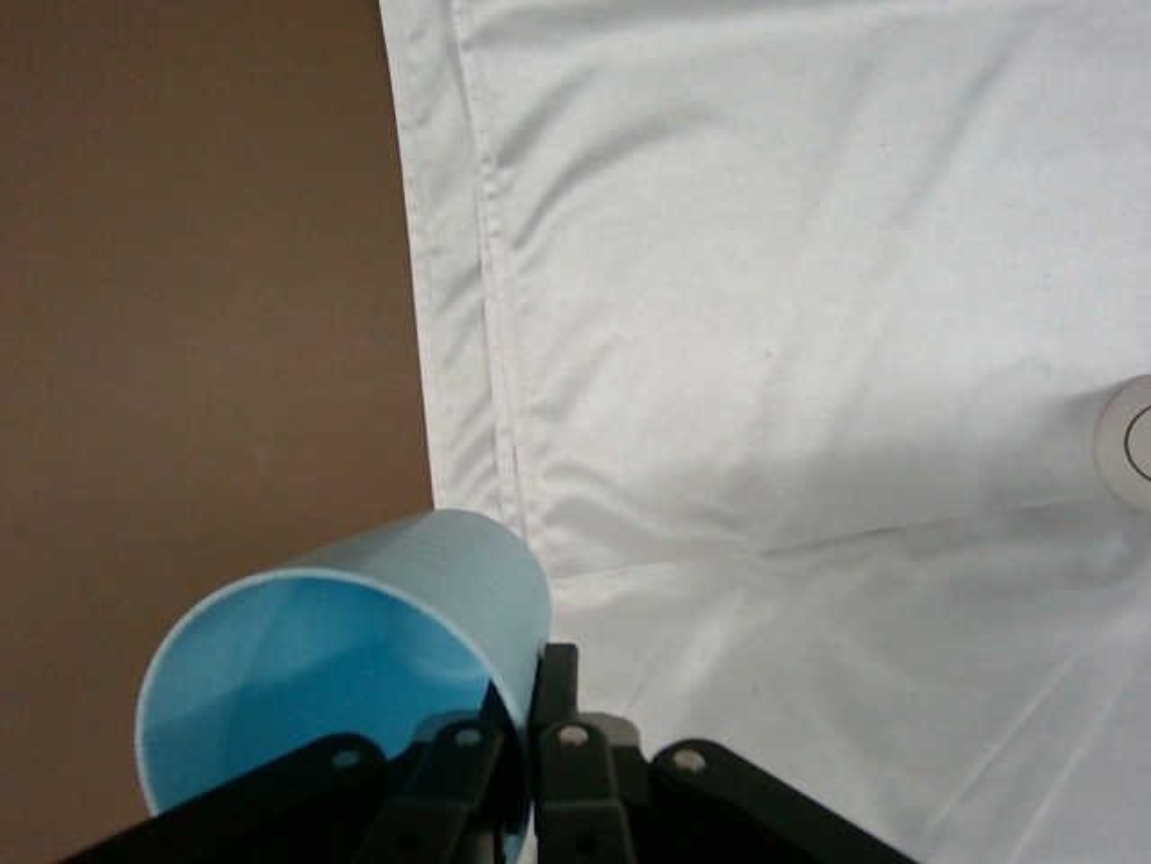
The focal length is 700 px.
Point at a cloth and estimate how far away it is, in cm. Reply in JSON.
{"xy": [781, 274], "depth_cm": 42.3}
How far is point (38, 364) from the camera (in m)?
0.435
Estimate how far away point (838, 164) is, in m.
0.416
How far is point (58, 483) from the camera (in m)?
0.443
